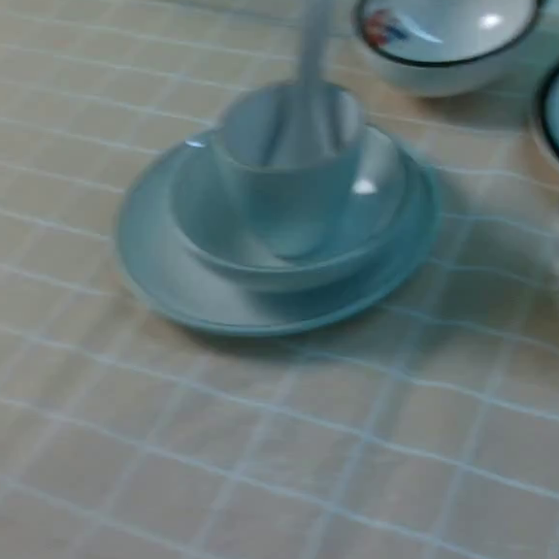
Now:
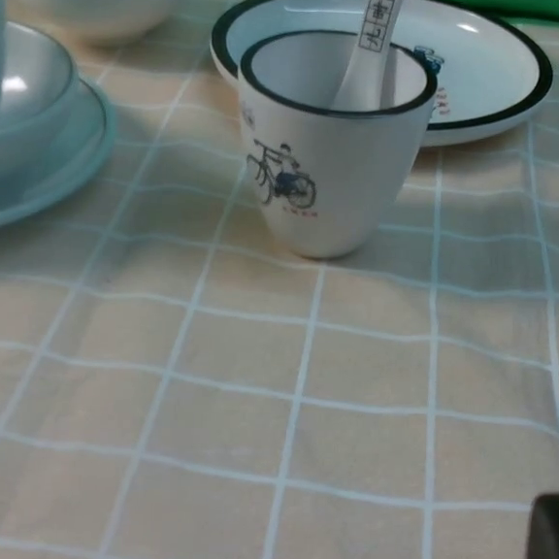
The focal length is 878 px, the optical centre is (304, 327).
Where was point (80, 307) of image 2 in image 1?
[394, 393]
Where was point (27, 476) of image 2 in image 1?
[352, 550]
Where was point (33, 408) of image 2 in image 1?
[357, 488]
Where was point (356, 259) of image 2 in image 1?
out of view
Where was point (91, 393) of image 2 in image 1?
[401, 479]
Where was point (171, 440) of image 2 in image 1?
[461, 531]
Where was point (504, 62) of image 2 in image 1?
out of view
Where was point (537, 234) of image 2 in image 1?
out of view
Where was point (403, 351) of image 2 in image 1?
out of view
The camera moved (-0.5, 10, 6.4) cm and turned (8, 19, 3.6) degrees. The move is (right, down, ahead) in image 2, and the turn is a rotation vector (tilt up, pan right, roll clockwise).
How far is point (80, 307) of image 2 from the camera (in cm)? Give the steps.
In image 1: (394, 393)
Lens distortion: small
With the camera's turn undone = (394, 393) rotated by (-8, -19, -3.6) degrees = (106, 526)
Shift in y = 526 - 307 = 219 px
Pixels from centre = 526 - 327 = 199 px
Depth = (focal length * move down - pixels from centre * move ahead) / shift = (878 * 10 - 199 * 6.4) / 219 = (8780 - 1273.6) / 219 = 7506.4 / 219 = 34.3 cm
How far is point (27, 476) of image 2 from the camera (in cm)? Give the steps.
In image 1: (352, 550)
Lens distortion: small
With the camera's turn undone = (352, 550) rotated by (-8, -19, -3.6) degrees = (69, 704)
Shift in y = 704 - 476 = 228 px
Pixels from centre = 704 - 327 = 377 px
Depth = (focal length * move down - pixels from centre * move ahead) / shift = (878 * 10 - 377 * 6.4) / 228 = (8780 - 2412.8) / 228 = 6367.2 / 228 = 27.9 cm
